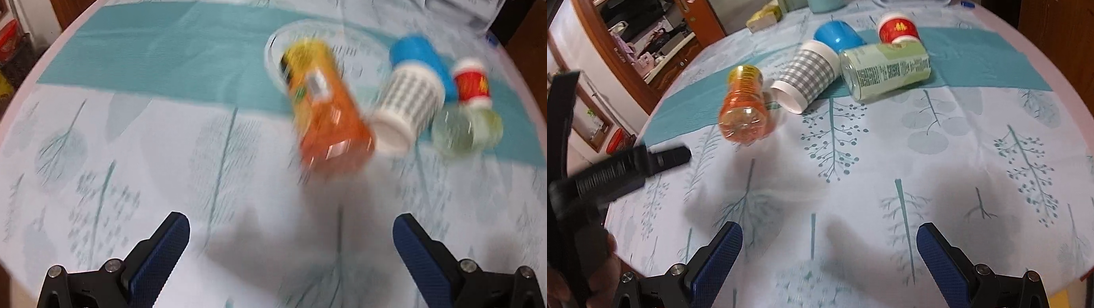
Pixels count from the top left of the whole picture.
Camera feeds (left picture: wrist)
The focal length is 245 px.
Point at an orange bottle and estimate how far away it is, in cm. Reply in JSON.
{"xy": [326, 108], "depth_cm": 20.7}
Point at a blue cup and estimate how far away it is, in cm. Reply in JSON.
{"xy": [421, 58], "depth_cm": 28.6}
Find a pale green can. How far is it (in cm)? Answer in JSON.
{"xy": [467, 133], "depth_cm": 22.3}
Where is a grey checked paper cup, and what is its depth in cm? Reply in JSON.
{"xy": [407, 106], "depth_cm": 23.0}
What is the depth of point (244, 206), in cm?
20.9
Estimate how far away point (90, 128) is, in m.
0.219
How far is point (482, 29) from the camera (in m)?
0.523
